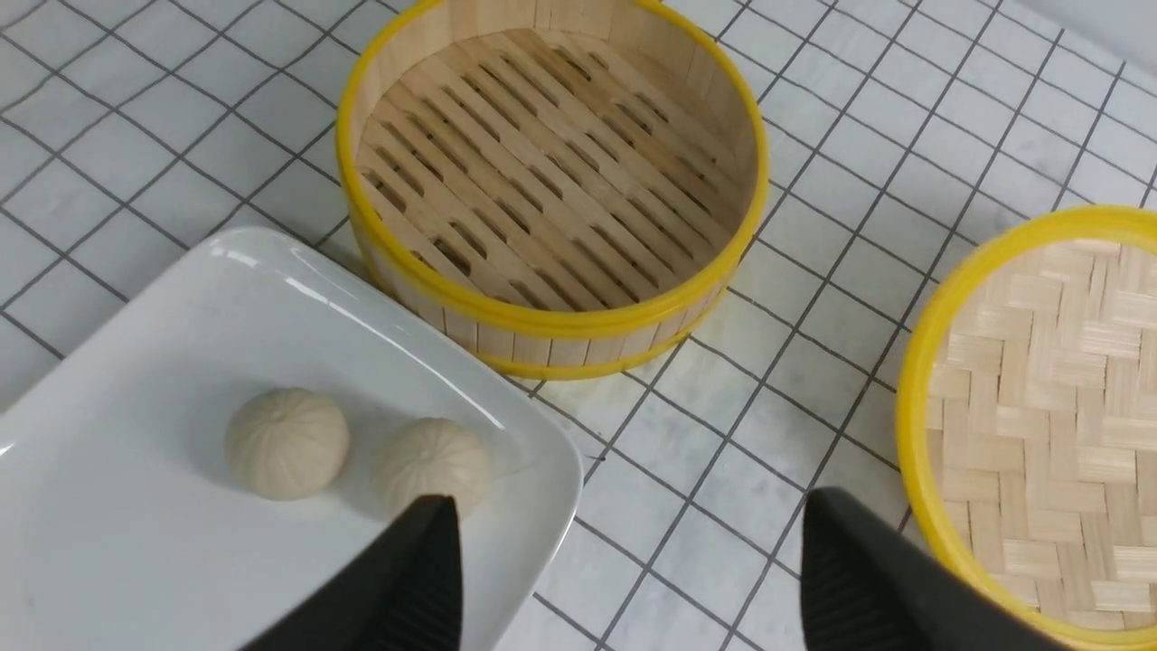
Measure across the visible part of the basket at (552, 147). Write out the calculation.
Actual size ≈ 20.9 cm
Opposite edges: (344, 189), (766, 189)
Size in the image = 766 - 344 = 422 px
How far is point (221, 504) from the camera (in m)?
0.381
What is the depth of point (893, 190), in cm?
50.5
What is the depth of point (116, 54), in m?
0.488
